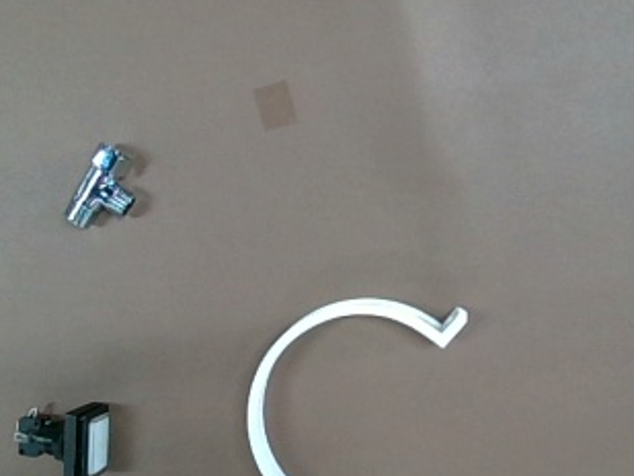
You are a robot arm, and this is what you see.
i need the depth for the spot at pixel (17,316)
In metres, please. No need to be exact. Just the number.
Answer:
0.58
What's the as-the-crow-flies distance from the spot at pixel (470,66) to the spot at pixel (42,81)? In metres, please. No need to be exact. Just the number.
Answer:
0.30
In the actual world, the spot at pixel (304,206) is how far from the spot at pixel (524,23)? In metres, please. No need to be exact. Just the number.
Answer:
0.19
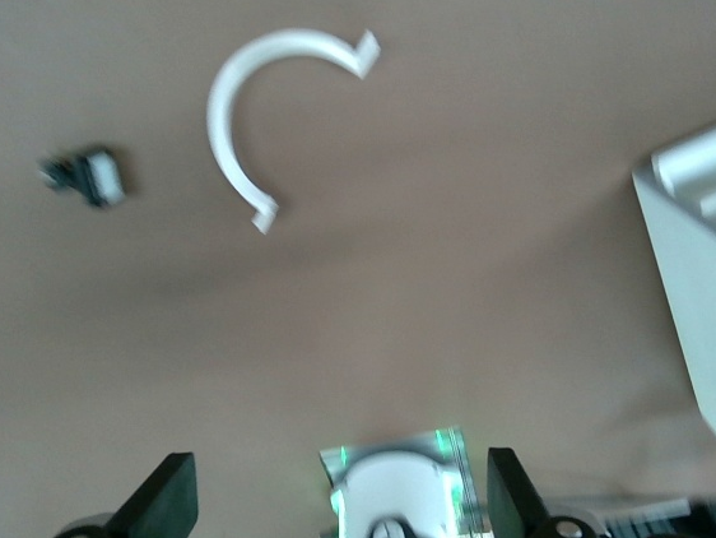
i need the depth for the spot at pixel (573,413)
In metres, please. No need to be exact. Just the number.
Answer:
0.62
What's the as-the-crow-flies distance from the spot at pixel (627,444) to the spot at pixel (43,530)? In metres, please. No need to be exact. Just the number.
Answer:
0.85
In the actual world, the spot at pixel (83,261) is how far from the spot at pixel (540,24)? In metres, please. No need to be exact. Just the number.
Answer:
0.49
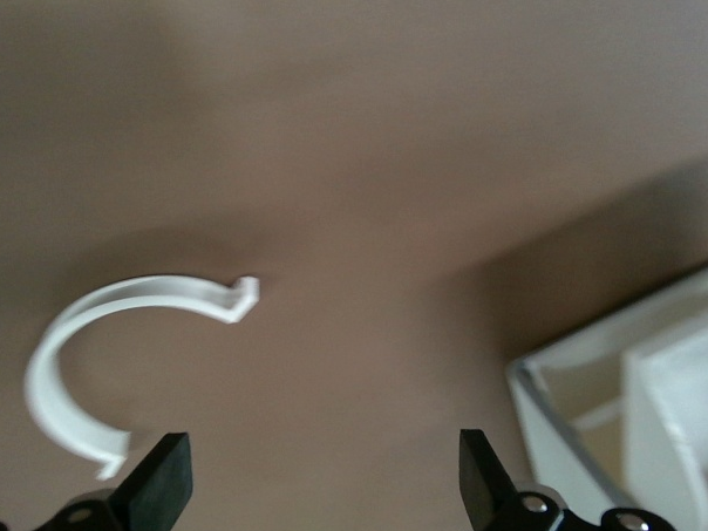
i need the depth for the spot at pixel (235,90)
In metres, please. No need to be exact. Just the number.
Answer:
0.26
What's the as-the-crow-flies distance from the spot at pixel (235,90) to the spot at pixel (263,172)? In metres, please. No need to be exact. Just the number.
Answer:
0.05
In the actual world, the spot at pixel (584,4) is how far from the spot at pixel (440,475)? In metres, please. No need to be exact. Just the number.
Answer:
0.47
